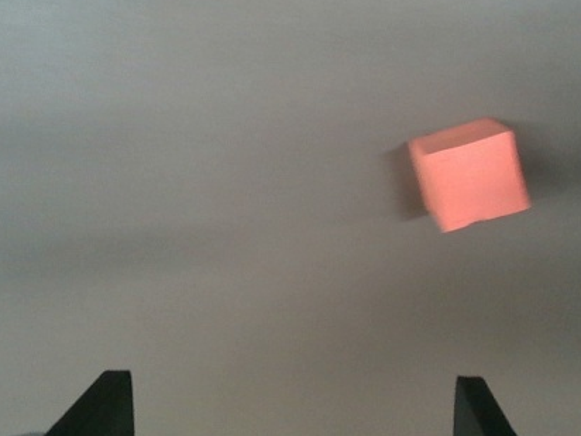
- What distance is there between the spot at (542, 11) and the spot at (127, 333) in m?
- ~0.430 meters
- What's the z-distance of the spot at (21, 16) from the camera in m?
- ~0.410 meters
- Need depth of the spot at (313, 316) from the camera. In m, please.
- ~0.480 meters
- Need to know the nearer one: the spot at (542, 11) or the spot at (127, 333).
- the spot at (542, 11)
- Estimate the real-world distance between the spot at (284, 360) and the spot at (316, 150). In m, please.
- ~0.194 meters
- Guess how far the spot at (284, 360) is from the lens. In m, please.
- ~0.496 meters
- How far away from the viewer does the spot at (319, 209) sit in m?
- ~0.447 meters
